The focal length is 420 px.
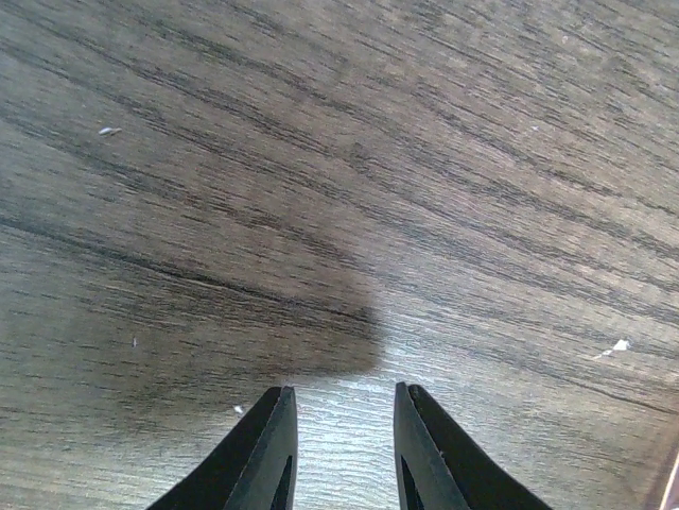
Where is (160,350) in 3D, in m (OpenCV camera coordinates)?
(-0.041, 0.021, 0.093)

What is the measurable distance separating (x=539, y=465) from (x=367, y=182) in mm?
105

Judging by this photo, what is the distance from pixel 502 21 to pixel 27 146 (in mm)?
101

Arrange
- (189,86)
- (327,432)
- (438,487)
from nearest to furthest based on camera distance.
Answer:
(438,487) < (189,86) < (327,432)

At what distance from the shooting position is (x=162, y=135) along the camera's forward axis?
8.2cm

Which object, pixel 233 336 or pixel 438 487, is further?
pixel 233 336

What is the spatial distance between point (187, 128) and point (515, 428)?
119 millimetres

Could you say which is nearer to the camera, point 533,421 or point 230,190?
point 230,190

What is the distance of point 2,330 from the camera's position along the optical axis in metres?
0.085

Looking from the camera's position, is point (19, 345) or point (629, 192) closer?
point (19, 345)

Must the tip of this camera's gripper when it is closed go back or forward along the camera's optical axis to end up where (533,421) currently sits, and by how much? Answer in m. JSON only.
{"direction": "forward", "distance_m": 0.028}

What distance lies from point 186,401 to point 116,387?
0.051ft

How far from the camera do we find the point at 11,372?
87 mm

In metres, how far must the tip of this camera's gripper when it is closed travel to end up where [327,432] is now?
0.018

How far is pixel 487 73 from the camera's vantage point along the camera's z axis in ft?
0.306

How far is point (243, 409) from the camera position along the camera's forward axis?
101mm

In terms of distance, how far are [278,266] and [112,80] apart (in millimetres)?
49

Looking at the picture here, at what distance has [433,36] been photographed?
8.9 centimetres

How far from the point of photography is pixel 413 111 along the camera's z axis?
0.092 metres

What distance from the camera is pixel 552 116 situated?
0.099 m

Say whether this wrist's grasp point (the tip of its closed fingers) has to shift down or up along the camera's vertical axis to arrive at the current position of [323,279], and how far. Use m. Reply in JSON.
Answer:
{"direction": "up", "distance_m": 0.030}

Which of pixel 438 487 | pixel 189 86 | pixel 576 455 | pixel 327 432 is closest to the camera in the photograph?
pixel 438 487

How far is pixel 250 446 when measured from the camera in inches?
2.52

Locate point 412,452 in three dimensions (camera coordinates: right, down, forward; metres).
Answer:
(0.013, 0.036, 0.076)

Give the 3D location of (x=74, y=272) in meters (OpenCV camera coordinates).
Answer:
(-0.056, 0.003, 0.085)

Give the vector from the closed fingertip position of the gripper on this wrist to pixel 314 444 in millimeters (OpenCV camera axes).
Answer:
(-8, 14, 13)
